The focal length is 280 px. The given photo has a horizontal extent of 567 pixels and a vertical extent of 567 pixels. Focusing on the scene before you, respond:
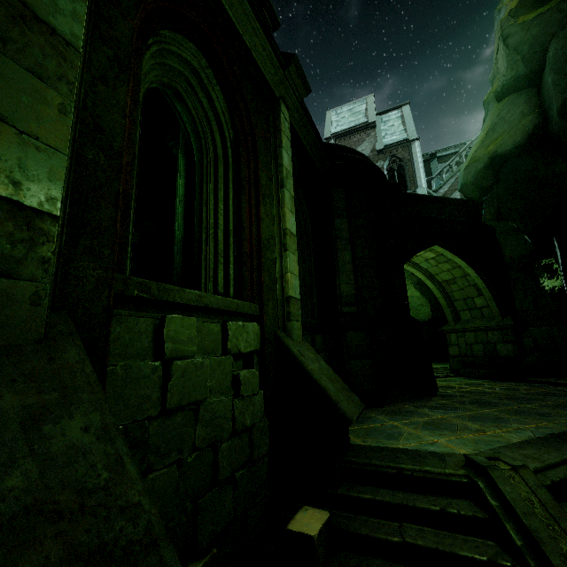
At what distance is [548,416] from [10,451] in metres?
8.22

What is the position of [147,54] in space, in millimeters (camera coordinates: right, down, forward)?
(-1581, -2663, 3297)

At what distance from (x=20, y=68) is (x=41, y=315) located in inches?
56.8

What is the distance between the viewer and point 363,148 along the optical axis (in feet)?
97.5

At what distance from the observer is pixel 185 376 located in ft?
8.99

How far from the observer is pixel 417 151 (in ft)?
88.8

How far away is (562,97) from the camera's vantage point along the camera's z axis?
810 cm

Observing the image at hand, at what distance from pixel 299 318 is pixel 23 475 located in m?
4.27

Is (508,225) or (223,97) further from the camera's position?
(508,225)

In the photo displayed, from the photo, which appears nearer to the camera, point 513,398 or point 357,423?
point 357,423

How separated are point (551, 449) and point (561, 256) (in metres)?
8.76

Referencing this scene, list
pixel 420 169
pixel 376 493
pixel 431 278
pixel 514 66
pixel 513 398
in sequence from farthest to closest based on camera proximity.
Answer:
pixel 420 169 > pixel 431 278 > pixel 514 66 > pixel 513 398 > pixel 376 493

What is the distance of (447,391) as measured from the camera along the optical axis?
29.8ft

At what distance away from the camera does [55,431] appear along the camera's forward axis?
128 cm

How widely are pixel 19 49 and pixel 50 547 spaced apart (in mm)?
2490

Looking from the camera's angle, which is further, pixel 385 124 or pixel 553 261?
pixel 385 124

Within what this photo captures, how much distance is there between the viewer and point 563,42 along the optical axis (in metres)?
7.71

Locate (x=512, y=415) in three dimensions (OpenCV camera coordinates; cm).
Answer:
(480, 278, 595)

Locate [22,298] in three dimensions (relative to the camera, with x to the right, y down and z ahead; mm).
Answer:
(-1394, 78, 1515)

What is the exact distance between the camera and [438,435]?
4.96m

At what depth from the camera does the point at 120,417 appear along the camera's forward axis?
7.20 feet

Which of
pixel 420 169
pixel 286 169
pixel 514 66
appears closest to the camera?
pixel 286 169

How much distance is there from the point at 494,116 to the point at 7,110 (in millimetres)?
15557
